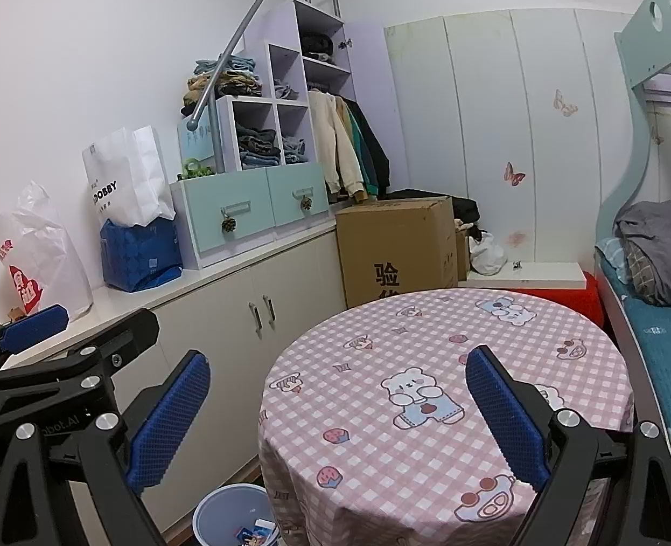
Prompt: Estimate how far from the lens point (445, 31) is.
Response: 1458 millimeters

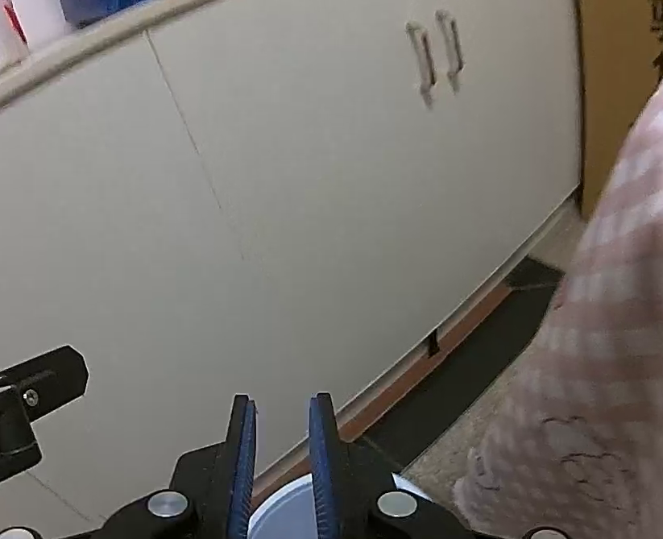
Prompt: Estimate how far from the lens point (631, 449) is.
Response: 176 millimeters

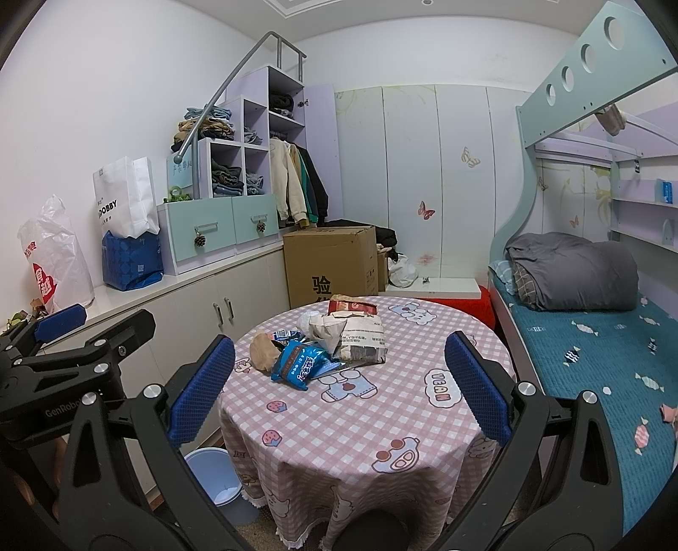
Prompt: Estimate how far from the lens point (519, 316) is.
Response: 1043 millimeters

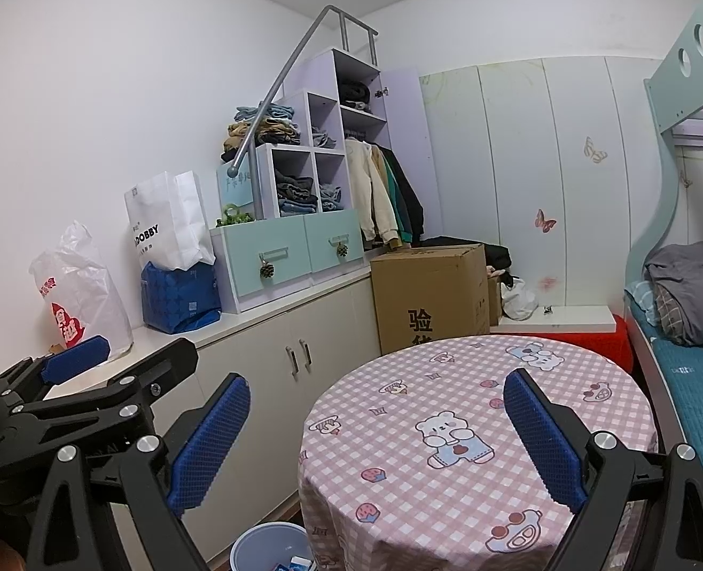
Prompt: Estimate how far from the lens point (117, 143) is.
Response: 956 millimeters

